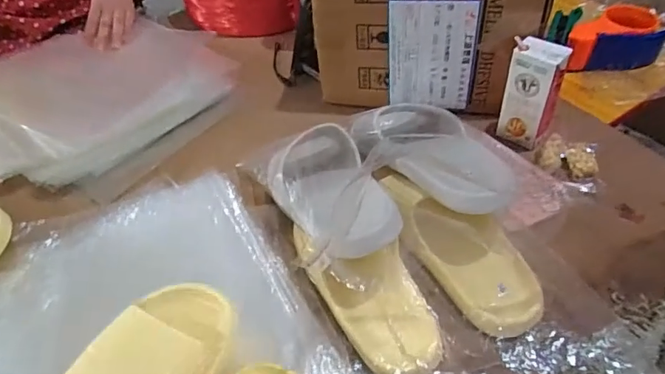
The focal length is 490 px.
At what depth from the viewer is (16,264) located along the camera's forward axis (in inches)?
21.11

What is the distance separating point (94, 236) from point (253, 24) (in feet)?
1.659

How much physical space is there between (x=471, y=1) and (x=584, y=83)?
265 millimetres

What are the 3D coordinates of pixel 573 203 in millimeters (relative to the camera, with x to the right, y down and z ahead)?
(276, 19, 560)

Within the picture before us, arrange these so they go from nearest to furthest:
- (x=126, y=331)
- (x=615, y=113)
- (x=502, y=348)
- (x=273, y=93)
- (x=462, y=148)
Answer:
(x=126, y=331), (x=502, y=348), (x=462, y=148), (x=615, y=113), (x=273, y=93)

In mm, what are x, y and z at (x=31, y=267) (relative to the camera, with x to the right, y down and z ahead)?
(-329, 88, 534)

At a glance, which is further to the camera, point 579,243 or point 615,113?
point 615,113

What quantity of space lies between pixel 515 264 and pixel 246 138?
1.349 ft

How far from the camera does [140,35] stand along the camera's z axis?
0.858 m

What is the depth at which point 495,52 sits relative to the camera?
0.600 meters

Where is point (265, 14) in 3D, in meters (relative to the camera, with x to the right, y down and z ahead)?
(-0.120, -0.311, 0.875)

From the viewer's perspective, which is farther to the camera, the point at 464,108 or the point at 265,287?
the point at 464,108

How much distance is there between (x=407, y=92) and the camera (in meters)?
0.669

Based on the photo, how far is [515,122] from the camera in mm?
610

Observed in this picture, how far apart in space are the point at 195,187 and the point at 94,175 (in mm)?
170

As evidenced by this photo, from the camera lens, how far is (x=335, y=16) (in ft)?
2.002

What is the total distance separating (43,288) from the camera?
1.698 ft

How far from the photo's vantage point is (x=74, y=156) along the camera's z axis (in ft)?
2.121

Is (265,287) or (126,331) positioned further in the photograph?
(265,287)

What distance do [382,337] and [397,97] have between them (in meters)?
0.346

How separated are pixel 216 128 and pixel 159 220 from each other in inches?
8.03

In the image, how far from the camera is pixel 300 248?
1.685 feet

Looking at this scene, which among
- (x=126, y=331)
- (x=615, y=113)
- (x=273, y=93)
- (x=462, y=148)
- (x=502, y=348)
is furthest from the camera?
(x=273, y=93)
